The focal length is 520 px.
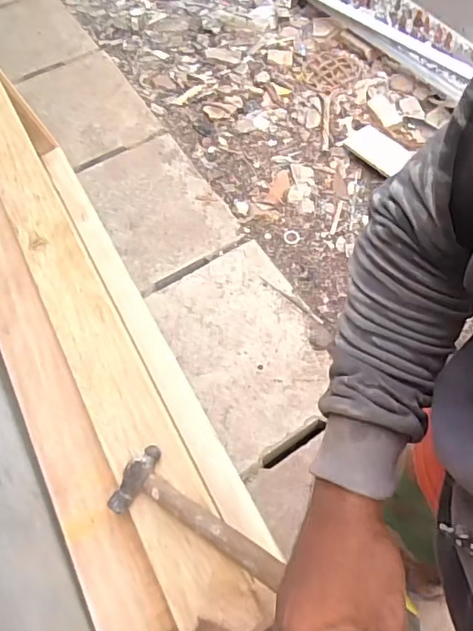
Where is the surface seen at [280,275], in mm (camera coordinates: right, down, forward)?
(136, -129, 1603)

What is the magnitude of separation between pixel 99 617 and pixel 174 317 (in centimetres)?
86.6

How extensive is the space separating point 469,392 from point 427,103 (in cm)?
182.9

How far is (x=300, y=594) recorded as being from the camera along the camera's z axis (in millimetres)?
380

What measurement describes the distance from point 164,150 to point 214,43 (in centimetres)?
67.1

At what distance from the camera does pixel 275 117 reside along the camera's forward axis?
192.5cm

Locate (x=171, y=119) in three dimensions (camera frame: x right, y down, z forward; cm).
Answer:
(-25.7, -76.8, 197.9)

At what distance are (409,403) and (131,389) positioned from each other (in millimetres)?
594

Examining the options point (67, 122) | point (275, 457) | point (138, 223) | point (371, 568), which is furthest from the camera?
point (67, 122)

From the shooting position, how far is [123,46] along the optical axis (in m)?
2.222

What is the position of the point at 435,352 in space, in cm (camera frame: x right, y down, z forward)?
(15.3, 2.8, 40.0)

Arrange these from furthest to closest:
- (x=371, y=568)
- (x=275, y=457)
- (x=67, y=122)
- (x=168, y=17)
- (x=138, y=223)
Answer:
(x=168, y=17)
(x=67, y=122)
(x=138, y=223)
(x=275, y=457)
(x=371, y=568)

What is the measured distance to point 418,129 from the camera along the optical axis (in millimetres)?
1816

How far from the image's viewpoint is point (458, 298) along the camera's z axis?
39.3cm

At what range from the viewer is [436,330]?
39.6 centimetres

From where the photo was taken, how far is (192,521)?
790mm

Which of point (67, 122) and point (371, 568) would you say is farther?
point (67, 122)

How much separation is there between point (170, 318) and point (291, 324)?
1.165 feet

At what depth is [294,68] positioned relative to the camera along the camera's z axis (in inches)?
80.06

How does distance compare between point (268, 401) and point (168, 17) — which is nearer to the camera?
point (268, 401)

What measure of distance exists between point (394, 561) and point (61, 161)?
1681mm

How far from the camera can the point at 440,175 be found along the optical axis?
1.056 feet

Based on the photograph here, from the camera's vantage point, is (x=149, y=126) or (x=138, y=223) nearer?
(x=138, y=223)
